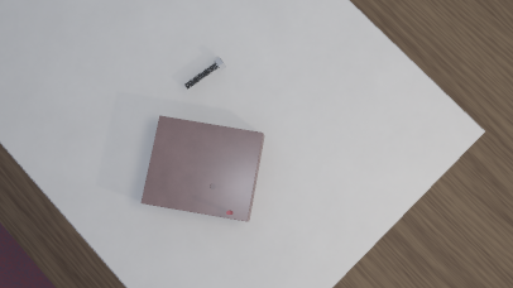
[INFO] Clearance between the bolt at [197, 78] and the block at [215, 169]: 4.6 centimeters
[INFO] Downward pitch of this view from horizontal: 83°
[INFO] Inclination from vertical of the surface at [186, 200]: 90°
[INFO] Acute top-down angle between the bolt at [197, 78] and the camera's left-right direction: 36°
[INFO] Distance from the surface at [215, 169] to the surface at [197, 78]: 13.9 centimeters
